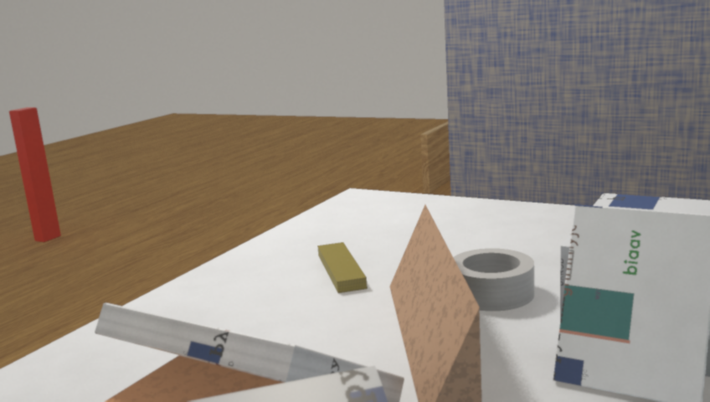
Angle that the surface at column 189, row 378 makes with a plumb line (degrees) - 90°
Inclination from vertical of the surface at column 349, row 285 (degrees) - 0°
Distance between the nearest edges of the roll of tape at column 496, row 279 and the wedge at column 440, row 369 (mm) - 9 mm
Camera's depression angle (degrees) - 16°
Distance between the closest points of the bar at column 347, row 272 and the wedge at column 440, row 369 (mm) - 13 mm
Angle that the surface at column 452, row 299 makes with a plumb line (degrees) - 26°
